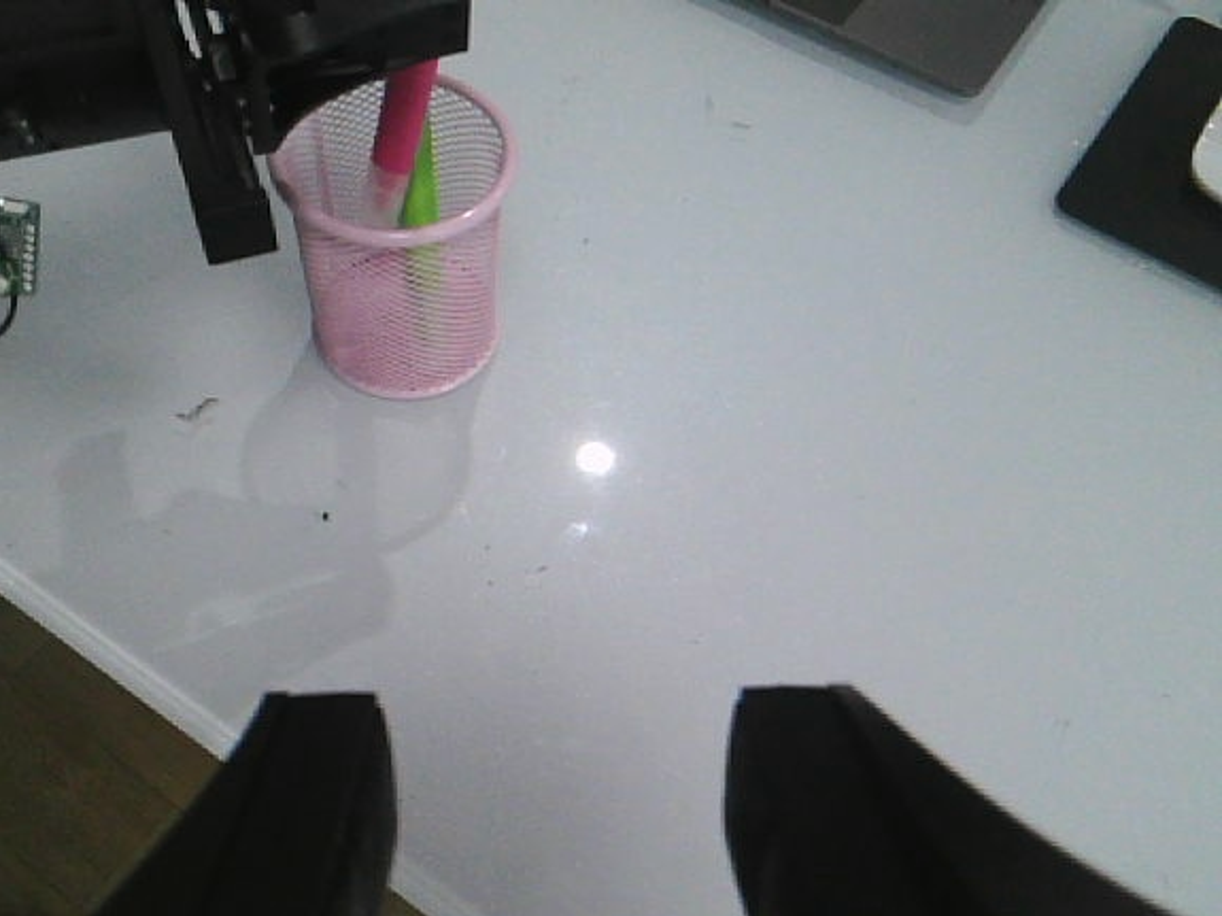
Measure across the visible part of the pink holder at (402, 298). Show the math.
Actual size ≈ 7.4 cm
Edge pixels: (304, 265), (497, 214)
Apparent size = √((497 − 304)² + (265 − 214)²) = 200 px
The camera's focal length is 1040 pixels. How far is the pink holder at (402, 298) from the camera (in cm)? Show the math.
Depth = focal length × actual size / apparent size = 1040 × 7.4 / 200 = 38.5 cm
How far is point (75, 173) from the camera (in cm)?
50.1
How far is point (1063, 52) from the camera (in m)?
0.59
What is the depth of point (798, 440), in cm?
44.7
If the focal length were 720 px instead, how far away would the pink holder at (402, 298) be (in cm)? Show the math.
Depth = focal length × actual size / apparent size = 720 × 7.4 / 200 = 26.6 cm
